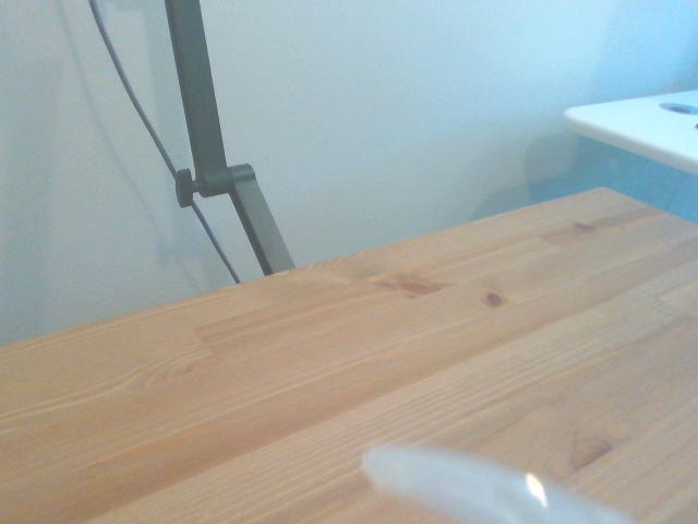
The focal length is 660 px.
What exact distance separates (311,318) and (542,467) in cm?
19.1

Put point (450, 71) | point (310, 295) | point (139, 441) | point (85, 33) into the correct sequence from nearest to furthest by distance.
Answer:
point (139, 441) < point (310, 295) < point (85, 33) < point (450, 71)

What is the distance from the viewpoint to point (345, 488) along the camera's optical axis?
13.25 inches

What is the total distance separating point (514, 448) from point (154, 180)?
0.609 m

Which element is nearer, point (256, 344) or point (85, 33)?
point (256, 344)

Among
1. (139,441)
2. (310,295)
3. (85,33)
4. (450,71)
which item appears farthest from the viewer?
(450,71)

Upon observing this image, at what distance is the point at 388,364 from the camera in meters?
0.439

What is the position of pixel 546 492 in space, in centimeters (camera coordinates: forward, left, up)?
(35.0, -10.6, -11.8)

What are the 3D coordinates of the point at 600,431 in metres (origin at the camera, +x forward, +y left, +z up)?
(0.396, -0.151, -0.097)

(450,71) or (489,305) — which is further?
(450,71)

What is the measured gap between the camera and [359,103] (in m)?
0.932

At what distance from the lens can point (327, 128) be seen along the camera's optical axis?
92.7 cm

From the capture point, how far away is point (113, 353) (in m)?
0.430

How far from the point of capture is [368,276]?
1.790 feet

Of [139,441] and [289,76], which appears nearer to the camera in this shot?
[139,441]

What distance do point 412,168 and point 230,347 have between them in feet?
2.191

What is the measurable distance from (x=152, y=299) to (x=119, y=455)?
1.957ft

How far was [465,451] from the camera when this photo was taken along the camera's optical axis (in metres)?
0.367

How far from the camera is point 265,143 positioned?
0.887 metres

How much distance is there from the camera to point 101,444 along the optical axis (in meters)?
0.354

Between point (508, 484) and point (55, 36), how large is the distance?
2.094 ft

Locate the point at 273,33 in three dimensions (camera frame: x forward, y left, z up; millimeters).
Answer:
(814, 89, 290)

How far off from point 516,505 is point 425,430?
0.063 metres
